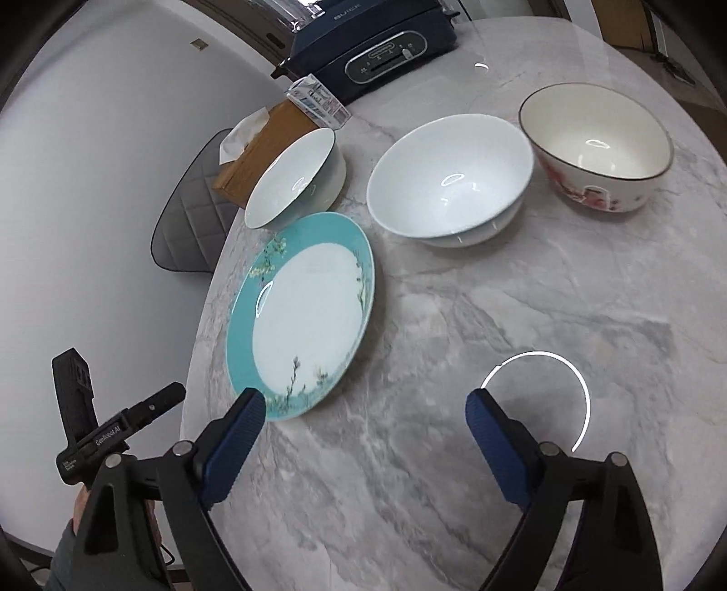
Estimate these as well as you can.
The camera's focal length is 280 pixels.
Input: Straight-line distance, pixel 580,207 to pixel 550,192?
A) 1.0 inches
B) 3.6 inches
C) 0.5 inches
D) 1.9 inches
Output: A)
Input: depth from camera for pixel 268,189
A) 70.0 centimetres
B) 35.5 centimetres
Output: B)
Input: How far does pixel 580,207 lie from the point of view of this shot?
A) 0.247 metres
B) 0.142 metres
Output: B)
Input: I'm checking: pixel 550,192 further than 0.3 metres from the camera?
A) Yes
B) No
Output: B)
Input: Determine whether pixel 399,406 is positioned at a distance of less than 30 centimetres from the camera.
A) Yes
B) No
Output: A)
